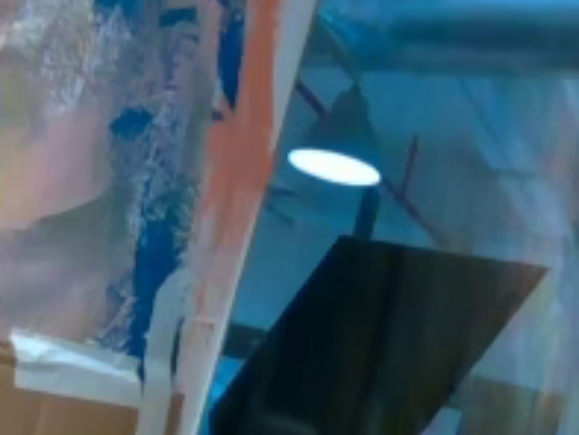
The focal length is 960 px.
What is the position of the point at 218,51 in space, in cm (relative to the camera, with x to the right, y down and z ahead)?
(-6.9, -15.2, 90.6)

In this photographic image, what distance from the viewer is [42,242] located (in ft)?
2.39

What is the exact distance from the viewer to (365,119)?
0.98 meters

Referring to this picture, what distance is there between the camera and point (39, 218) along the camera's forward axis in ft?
2.37

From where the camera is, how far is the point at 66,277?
29.83 inches

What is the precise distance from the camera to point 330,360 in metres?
0.93

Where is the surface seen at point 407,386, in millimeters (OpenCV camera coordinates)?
(106, 158, 900)

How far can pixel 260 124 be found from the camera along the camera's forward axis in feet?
3.24

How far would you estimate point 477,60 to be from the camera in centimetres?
95.1

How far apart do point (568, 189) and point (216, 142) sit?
31.9 centimetres

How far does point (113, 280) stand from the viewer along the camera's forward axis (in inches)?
31.86

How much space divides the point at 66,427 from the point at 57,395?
35 millimetres

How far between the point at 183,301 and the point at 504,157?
323 millimetres

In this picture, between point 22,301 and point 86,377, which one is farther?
point 86,377

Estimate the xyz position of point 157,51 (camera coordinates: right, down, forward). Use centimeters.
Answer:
(-11.5, -14.0, 82.6)

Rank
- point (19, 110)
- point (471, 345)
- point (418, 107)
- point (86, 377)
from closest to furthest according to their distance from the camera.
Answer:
1. point (19, 110)
2. point (86, 377)
3. point (471, 345)
4. point (418, 107)

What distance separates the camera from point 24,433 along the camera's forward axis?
2.391ft

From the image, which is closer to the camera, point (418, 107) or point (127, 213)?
point (127, 213)

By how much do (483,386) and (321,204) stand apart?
23.9cm

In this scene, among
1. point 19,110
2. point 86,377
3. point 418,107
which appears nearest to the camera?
point 19,110

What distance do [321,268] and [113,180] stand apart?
0.26m

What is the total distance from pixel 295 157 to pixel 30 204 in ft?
1.16
